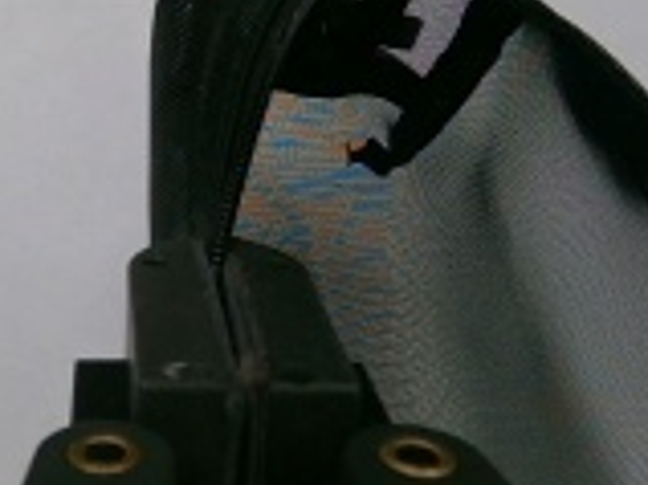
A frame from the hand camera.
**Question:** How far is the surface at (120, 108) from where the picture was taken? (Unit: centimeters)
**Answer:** Around 25.2 centimeters

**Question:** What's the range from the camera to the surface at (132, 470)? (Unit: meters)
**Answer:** Around 0.068 meters

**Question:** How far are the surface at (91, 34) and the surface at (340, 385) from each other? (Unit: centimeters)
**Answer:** Around 21.3 centimeters

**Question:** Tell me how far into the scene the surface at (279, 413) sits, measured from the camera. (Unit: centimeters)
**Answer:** Around 7.8 centimeters

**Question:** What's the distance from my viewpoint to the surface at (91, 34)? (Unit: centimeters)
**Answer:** Around 26.5 centimeters

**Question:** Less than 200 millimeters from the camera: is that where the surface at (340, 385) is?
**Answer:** Yes

